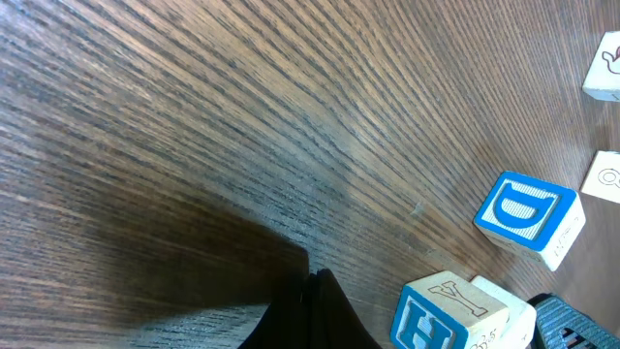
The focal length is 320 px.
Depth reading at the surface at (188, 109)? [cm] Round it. 6
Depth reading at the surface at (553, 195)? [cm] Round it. 13
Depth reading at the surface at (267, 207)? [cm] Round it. 8
